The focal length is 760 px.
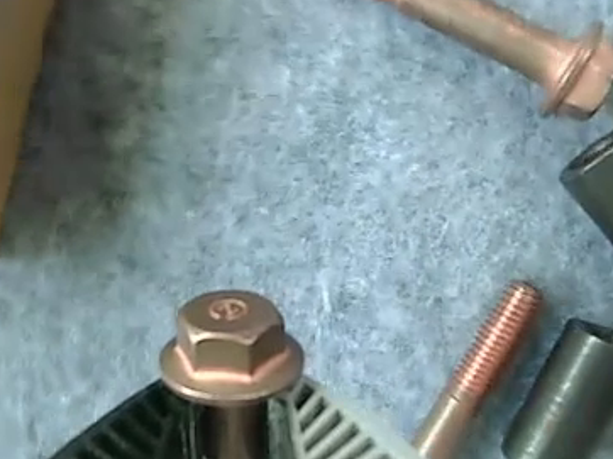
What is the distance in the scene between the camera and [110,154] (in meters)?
0.184

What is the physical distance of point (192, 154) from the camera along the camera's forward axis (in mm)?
180

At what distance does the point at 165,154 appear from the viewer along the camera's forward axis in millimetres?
181

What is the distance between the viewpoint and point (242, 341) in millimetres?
106

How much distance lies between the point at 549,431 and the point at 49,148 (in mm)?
132

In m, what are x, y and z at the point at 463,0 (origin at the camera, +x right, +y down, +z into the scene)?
(0.031, -0.046, 0.160)

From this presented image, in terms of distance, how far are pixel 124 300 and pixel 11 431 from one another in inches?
2.01

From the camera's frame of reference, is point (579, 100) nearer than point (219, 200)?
Yes

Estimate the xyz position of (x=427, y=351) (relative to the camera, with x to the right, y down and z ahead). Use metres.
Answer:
(0.028, 0.028, 0.179)

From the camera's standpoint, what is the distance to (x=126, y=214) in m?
0.186

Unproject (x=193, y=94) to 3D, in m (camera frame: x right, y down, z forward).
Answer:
(-0.026, -0.031, 0.178)

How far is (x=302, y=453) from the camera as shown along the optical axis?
103mm

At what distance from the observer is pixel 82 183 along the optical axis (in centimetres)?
18.6

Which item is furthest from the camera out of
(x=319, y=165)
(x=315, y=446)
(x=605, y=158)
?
(x=319, y=165)

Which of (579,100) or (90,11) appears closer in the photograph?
(579,100)

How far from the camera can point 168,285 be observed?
187 millimetres

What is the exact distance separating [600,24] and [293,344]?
0.089 meters

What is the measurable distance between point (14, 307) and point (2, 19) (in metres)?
0.075

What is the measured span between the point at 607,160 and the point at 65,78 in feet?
0.399

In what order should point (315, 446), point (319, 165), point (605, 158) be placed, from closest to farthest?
point (315, 446) < point (605, 158) < point (319, 165)

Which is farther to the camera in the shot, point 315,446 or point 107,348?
point 107,348

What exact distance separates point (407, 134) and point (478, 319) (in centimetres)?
4.5

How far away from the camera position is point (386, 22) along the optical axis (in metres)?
0.169
